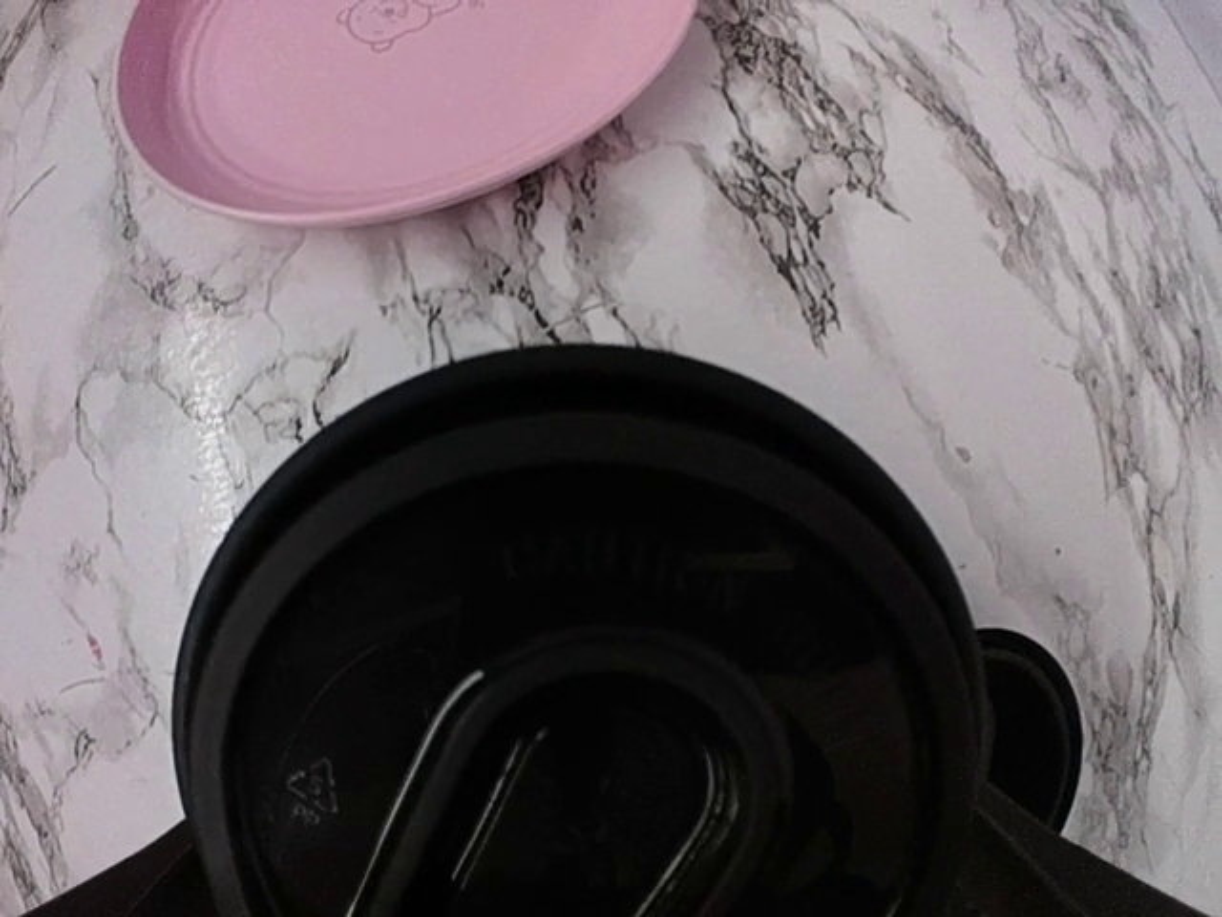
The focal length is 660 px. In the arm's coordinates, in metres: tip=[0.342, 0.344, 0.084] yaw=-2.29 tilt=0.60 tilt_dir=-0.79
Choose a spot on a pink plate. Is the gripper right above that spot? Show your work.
Pink plate: at (294, 113)
Spot straight below the gripper: (586, 693)
Error right in the image: about -0.093 m
Error up in the image: about 0.173 m
Image right, in the arm's axes = (cos(yaw), sin(yaw)) = (cos(-2.29), sin(-2.29)) = (-0.659, -0.752)
Image up, in the arm's axes = (-sin(yaw), cos(yaw)) = (0.752, -0.659)
Move = error right * image right + error up * image up = -0.093 * (-0.659, -0.752) + 0.173 * (0.752, -0.659) = (0.191, -0.044) m
New position = tip + move = (0.342, 0.344) + (0.191, -0.044) = (0.533, 0.300) m
Length of the move = sqrt(0.191^2 + (-0.044)^2) = 0.196 m
Lined up (within 0.02 m)? 0.196 >= 0.02, so no
